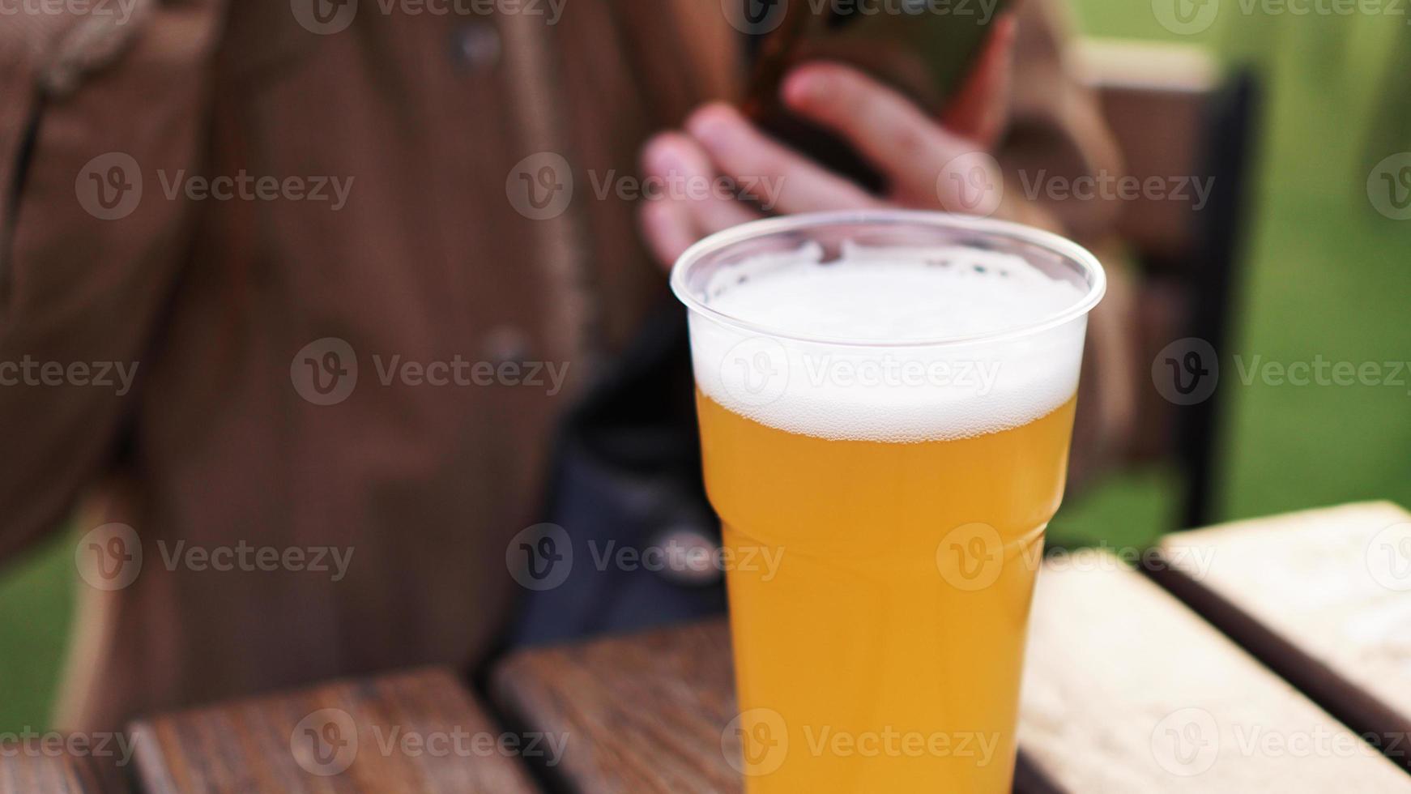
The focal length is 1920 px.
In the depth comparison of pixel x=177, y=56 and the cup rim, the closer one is the cup rim.
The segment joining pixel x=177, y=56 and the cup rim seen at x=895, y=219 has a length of 235 mm.
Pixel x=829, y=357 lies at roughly 384 mm from the camera.
